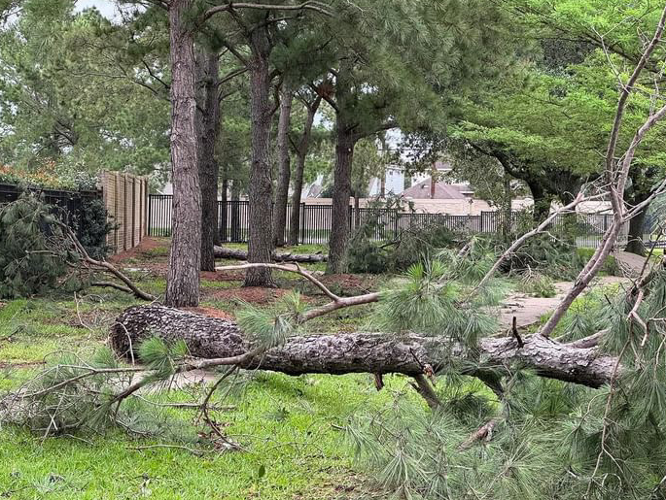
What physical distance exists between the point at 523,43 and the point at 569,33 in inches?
128

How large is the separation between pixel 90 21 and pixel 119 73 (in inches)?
232

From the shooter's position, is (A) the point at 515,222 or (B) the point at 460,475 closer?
(B) the point at 460,475

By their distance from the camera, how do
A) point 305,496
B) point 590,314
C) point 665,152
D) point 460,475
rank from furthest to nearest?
point 665,152 → point 590,314 → point 305,496 → point 460,475

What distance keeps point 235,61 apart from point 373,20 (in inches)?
710

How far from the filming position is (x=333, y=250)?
1781 centimetres

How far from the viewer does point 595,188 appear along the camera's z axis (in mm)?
4639

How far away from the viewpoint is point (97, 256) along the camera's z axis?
54.8ft

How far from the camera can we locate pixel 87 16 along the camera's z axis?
1768 cm

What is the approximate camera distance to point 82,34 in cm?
1715

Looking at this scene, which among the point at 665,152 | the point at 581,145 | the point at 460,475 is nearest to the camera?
the point at 460,475

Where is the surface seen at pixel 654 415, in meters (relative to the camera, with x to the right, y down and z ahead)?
(1.49, 0.76, 3.68)

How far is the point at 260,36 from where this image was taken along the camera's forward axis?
46.8ft

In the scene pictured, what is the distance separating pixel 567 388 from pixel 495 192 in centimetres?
1943

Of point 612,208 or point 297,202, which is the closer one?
point 612,208

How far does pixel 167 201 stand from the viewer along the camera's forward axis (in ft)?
111

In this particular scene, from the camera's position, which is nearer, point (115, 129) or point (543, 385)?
point (543, 385)

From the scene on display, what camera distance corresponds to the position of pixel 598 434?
380 cm

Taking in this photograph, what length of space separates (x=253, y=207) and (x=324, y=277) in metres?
2.57

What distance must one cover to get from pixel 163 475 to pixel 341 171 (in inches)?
546

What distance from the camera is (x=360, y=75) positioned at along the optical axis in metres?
14.5

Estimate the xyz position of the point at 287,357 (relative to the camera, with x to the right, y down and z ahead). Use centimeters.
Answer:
(-31, 74, 546)

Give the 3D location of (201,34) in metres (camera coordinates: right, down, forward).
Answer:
(-2.26, -3.72, 13.69)
